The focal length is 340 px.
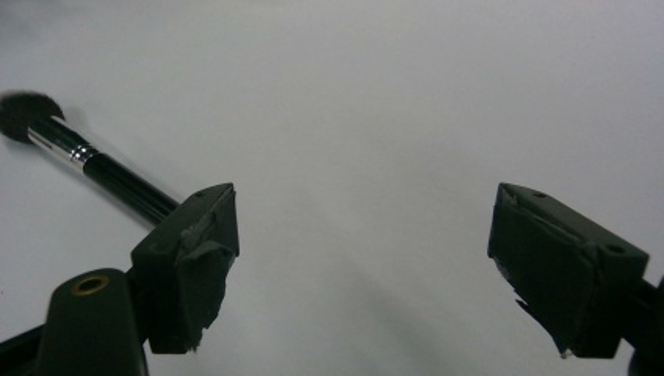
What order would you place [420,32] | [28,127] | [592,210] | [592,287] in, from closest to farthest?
[592,287]
[592,210]
[28,127]
[420,32]

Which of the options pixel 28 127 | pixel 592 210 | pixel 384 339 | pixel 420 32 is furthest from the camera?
pixel 420 32

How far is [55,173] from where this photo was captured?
204 mm

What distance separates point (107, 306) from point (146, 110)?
0.675ft

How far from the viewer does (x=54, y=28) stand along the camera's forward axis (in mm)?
287

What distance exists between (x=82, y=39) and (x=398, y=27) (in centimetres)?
25.8

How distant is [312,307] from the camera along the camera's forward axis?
0.515 ft

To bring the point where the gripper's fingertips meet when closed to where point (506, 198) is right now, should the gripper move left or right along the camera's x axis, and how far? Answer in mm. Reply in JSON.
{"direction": "right", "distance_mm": 37}

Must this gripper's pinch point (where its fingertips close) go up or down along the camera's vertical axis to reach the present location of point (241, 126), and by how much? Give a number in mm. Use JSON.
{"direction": "up", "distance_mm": 48}

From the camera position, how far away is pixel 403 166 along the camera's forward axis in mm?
196

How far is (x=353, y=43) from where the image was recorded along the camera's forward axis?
260mm

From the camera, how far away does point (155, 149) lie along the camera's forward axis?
0.691 ft

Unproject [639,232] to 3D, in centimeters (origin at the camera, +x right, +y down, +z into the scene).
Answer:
(15.5, 2.2, 16.9)

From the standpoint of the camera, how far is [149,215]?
0.565ft

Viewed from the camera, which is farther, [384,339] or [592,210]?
[592,210]

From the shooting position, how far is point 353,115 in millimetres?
218

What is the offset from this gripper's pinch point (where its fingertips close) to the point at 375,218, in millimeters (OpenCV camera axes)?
(14, 7, 67)

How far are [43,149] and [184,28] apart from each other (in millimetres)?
140

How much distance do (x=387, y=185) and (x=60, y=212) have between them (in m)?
0.184

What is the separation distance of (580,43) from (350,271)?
0.800 feet

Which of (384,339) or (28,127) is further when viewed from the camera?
(28,127)

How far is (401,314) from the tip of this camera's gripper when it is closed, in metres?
0.068

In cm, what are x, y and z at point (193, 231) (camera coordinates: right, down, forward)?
(-3.0, 0.9, 7.4)

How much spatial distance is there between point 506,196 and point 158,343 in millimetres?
89

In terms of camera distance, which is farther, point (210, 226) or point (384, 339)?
point (384, 339)

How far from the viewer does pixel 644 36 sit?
0.817 feet

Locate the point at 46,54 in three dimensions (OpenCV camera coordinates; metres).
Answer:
(-0.226, -0.107, 0.268)
